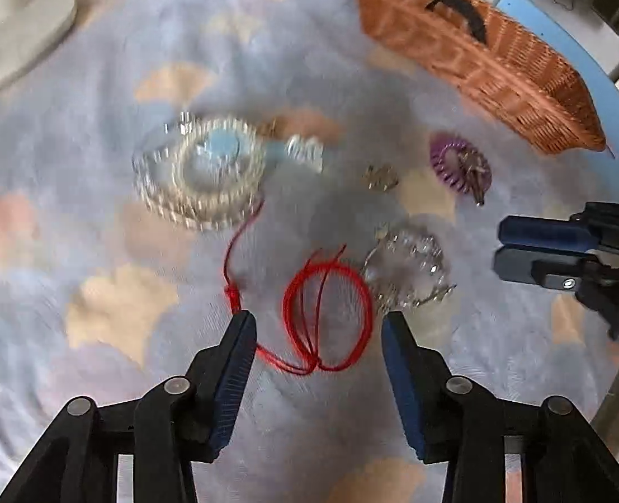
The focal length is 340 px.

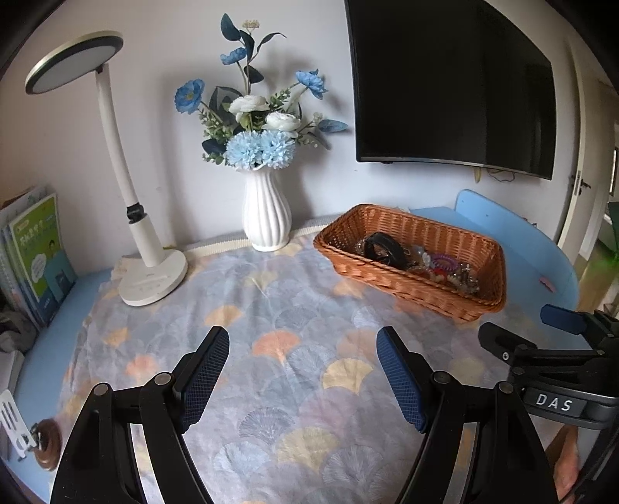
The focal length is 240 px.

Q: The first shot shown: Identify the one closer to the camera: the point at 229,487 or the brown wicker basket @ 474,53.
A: the point at 229,487
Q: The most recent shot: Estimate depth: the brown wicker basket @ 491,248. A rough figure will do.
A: 0.32m, roughly.
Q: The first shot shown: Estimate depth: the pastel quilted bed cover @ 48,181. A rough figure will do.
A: 0.15m.
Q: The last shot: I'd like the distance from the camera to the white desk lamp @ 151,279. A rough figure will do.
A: That's 0.38m.
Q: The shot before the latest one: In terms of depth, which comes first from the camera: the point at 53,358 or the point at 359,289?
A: Pretty sure it's the point at 53,358.
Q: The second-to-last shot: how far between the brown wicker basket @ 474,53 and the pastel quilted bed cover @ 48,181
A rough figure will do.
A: Roughly 0.31m.
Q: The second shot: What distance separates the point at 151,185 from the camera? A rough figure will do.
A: Maybe 0.41m.
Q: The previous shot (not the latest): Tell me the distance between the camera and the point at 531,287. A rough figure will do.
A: It's roughly 0.21m from the lens.
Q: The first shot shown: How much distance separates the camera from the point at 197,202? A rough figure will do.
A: It's about 0.17m away.
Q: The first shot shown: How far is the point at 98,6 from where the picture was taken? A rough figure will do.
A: 0.21m, roughly.
